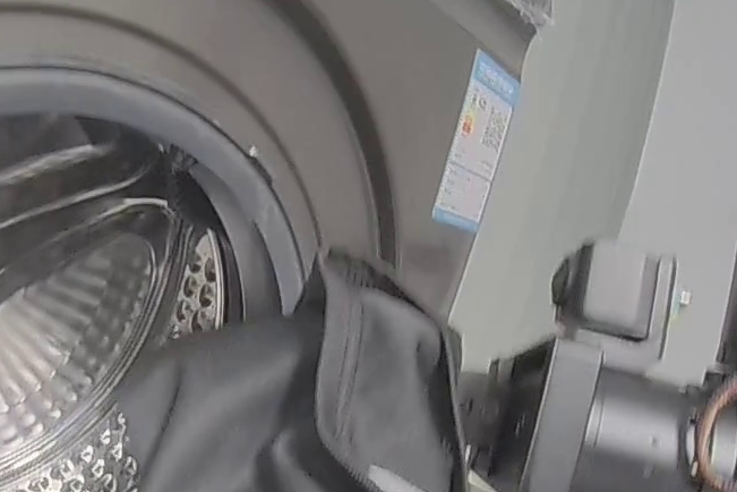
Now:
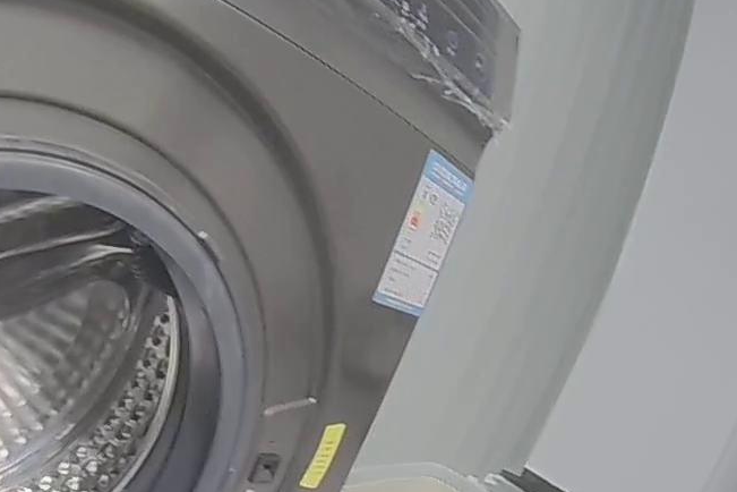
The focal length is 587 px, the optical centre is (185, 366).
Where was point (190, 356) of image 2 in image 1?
[240, 295]
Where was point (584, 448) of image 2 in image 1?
hidden
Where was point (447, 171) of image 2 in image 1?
[495, 73]
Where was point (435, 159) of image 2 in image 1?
[482, 59]
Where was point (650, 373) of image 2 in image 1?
[678, 292]
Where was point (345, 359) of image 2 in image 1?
[406, 285]
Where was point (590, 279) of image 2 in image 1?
[610, 200]
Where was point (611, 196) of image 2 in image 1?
[625, 114]
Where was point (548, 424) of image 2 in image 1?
hidden
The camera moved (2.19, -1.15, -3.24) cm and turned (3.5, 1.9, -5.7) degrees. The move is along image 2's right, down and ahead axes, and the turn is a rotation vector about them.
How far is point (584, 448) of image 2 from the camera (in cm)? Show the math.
In image 1: hidden, so can't triangulate
Depth ≈ 212.2 cm
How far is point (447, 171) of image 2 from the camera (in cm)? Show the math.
In image 1: (495, 73)
Lens distortion: too large to triangulate
Depth ≈ 38.0 cm
